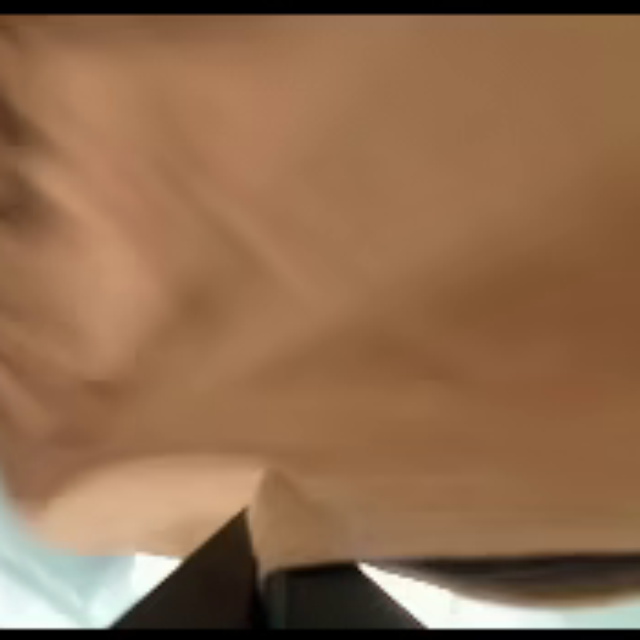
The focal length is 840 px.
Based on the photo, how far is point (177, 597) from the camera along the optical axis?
0.448 feet

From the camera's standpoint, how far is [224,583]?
144mm

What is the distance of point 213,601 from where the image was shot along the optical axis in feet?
0.45

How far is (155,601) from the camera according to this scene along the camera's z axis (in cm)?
13.6
